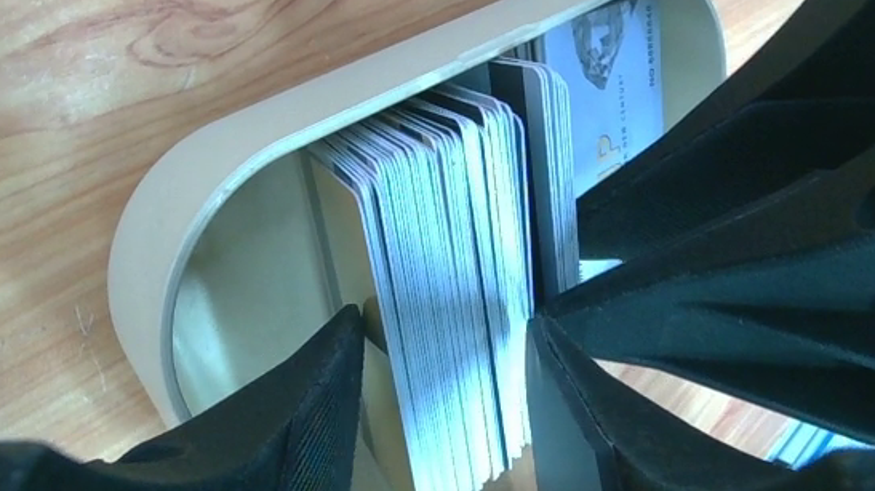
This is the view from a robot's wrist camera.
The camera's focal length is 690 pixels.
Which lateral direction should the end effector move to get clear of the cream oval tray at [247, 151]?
right

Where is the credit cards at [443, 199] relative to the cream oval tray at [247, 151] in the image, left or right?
right

